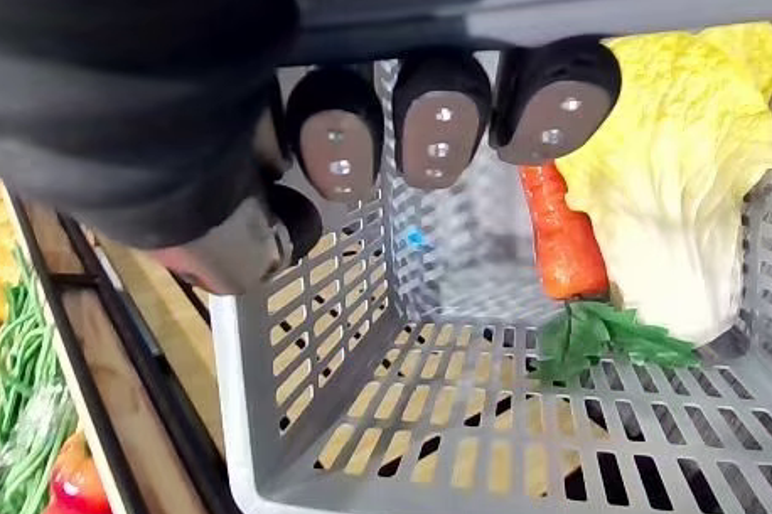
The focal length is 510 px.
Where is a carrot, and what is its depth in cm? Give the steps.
Pixel: (562, 235)
Edges: (535, 239), (592, 225)
Size in the image = sqrt((592 - 535)^2 + (239 - 225)^2) = 59 px
Actual size ≈ 3.3 cm
Distance = focal length * actual size / size in the image = 510 * 3.3 / 59 = 28.5 cm
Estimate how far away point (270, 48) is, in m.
0.061
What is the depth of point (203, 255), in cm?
8.5
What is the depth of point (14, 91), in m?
0.047
